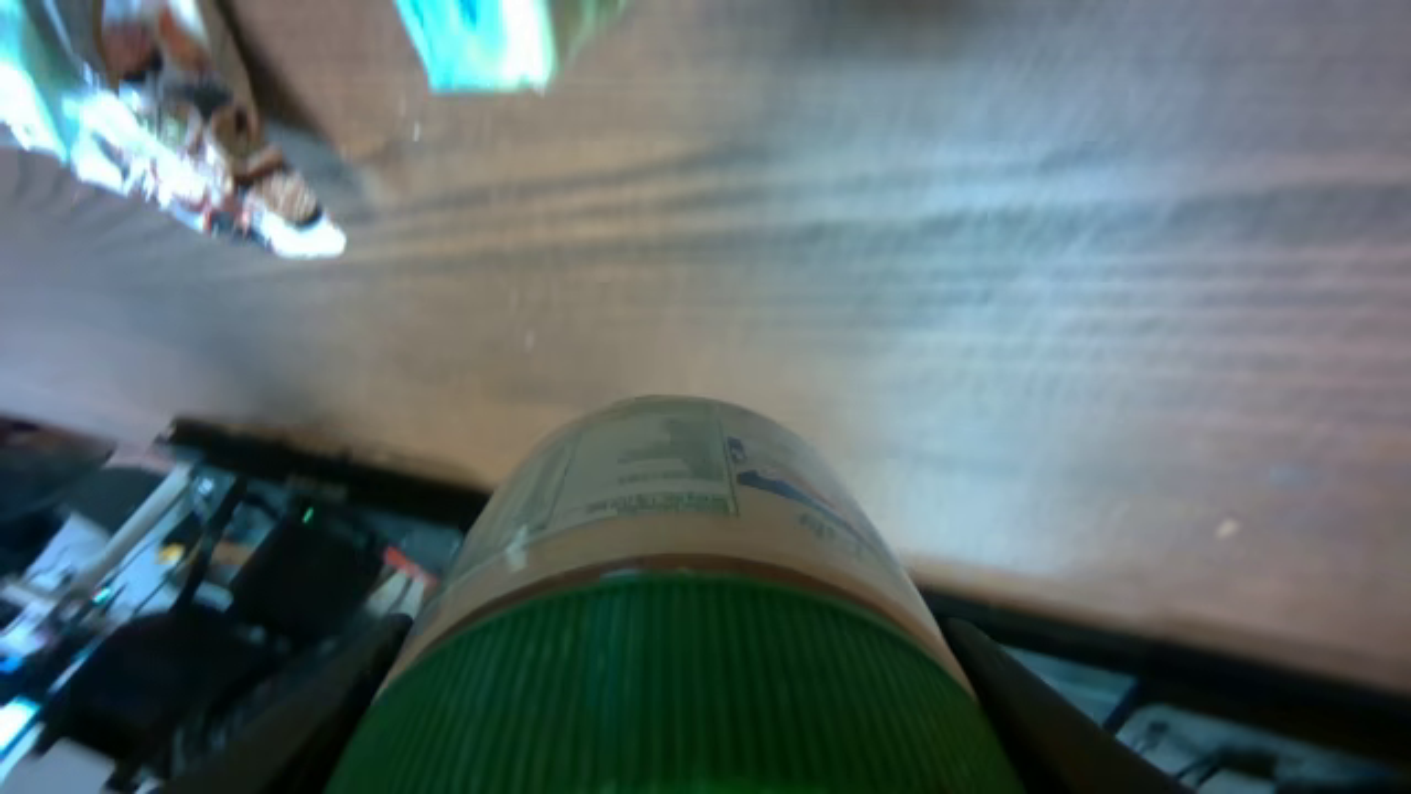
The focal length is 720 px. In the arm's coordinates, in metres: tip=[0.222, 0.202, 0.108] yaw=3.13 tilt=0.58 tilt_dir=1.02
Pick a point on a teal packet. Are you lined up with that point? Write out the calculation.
Teal packet: at (497, 45)
Where the gripper would land: (863, 165)
Gap right in the picture ~ -0.055 m
Gap up in the picture ~ 0.041 m
Picture right, in the arm's axes = (cos(yaw), sin(yaw)) = (cos(3.13), sin(3.13)) = (-1.000, 0.012)
Picture up, in the arm's axes = (-sin(yaw), cos(yaw)) = (-0.012, -1.000)
Move = gap right * picture right + gap up * picture up = -0.055 * (-1.000, 0.012) + 0.041 * (-0.012, -1.000) = (0.055, -0.042) m
Goal = tip + move = (0.222, 0.202) + (0.055, -0.042) = (0.277, 0.160) m
Length of the move = sqrt(0.055**2 + (-0.042)**2) = 0.069 m
Lined up (within 0.02 m)? 0.069 >= 0.02, so no
